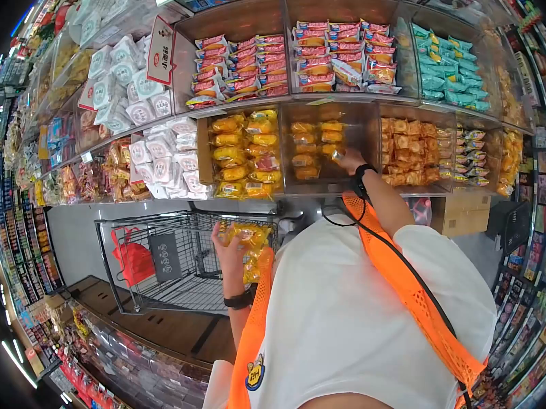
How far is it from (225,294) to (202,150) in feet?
1.35

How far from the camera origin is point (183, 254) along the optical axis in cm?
106.8

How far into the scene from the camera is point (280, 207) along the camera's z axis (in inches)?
52.94

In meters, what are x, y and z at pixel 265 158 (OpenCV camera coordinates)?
(-0.024, -0.139, 0.628)

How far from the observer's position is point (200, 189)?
67.8 cm

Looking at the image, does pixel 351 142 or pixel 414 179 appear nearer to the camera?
pixel 414 179

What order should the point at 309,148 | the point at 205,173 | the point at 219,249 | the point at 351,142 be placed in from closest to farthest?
the point at 219,249, the point at 205,173, the point at 309,148, the point at 351,142

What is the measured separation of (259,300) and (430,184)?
30.09 inches

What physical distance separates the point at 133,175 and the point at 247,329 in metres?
0.65

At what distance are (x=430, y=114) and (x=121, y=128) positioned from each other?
1.08 metres

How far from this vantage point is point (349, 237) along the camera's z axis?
44.0 centimetres

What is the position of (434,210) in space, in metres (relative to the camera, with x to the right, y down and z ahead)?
(0.790, 0.032, 0.807)

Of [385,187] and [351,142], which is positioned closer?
[385,187]

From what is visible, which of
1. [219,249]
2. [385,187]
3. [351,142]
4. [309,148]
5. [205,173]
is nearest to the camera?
[385,187]

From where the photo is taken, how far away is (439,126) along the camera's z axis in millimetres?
598

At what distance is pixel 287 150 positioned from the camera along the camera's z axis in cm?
75.5

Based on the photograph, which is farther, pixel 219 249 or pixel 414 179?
pixel 414 179

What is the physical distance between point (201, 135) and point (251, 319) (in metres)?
0.51

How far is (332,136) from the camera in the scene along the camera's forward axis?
724mm

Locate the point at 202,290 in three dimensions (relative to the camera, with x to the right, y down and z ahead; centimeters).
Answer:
(-37.5, 45.2, 99.5)

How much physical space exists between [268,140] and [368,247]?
420 mm

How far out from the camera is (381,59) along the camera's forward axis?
0.41 meters

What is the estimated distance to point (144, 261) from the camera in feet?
2.68
